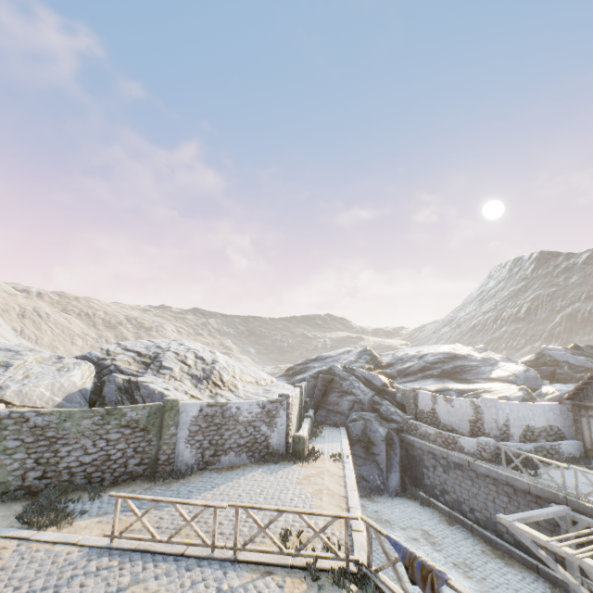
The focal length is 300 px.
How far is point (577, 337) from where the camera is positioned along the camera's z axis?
78188 mm

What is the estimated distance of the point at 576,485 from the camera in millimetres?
11531

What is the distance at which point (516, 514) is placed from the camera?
420 inches

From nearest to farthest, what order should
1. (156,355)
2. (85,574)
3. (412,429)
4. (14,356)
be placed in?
(85,574) → (14,356) → (412,429) → (156,355)

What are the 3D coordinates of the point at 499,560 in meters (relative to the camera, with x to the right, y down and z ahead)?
(8.89, 11.52, 12.95)

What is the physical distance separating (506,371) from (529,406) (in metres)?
14.4

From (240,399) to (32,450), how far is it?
11181 millimetres

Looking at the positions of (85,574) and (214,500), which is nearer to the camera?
(85,574)

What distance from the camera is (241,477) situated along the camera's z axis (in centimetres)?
1295

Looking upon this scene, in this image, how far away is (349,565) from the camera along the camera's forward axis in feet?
24.5

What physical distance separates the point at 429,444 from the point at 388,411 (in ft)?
13.8

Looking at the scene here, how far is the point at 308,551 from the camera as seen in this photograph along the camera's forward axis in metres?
7.65

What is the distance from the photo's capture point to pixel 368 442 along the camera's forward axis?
830 inches

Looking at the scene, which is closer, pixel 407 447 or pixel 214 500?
pixel 214 500

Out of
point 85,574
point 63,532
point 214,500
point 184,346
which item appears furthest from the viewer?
point 184,346

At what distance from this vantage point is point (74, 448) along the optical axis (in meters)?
11.7

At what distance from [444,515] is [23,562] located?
1855 centimetres

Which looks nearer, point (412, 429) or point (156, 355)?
point (412, 429)

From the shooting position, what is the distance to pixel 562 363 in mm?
30781

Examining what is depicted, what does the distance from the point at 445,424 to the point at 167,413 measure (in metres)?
16.8

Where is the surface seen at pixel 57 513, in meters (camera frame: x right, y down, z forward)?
(-7.49, 6.82, 9.31)

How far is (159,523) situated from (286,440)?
298 inches

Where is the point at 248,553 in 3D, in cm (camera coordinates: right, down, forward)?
(-126, 681, 785)
